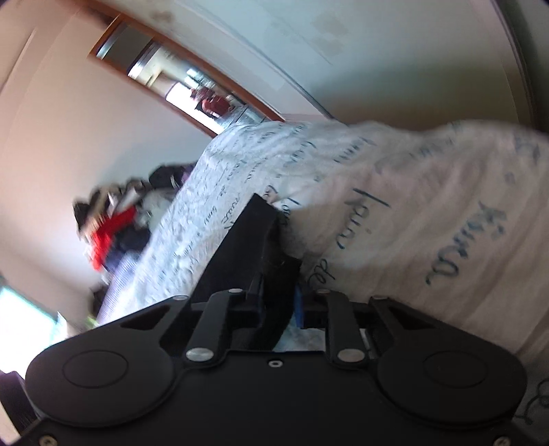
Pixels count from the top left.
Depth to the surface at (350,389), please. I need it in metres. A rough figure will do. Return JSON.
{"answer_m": 0.04}

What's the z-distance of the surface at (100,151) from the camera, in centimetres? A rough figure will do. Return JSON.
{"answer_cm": 214}

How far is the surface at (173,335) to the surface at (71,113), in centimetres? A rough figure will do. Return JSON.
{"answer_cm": 301}

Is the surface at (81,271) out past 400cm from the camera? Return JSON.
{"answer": false}

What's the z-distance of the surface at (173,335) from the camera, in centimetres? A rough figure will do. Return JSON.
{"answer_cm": 7}

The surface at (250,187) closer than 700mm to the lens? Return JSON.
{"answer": true}

